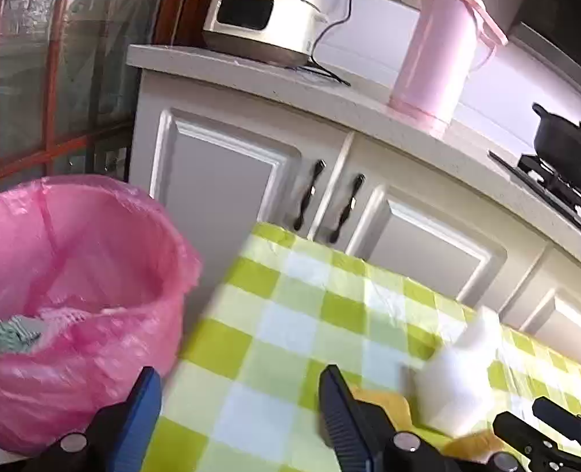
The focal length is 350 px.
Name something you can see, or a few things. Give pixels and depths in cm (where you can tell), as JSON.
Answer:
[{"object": "black pot", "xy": [576, 154]}, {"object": "pink-lined trash bin", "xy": [45, 306], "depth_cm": 33.7}, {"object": "pink thermos", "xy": [444, 42], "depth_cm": 56.8}, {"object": "rice cooker", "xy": [263, 13], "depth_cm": 60.9}, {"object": "white block", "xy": [461, 375], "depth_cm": 27.3}]

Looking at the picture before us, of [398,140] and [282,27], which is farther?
[282,27]

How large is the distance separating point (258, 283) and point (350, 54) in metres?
0.85

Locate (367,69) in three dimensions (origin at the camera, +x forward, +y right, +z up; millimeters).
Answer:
(963, 240, 501)

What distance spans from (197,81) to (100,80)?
0.31 metres

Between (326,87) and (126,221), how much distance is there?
0.40 meters

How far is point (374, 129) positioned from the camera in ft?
1.58

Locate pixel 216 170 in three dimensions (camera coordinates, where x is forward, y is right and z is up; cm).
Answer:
(59.3, -12.5, 11.5)

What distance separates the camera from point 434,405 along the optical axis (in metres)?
0.28

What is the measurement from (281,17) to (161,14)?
0.30 m

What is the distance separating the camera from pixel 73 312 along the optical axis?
1.133 ft

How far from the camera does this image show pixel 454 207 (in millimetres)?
518

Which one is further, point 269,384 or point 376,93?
point 376,93

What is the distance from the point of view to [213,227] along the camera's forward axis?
64.3cm

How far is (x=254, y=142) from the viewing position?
0.56 m

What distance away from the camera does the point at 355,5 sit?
882 millimetres

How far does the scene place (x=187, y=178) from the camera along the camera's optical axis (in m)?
0.61

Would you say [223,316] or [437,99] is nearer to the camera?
[223,316]
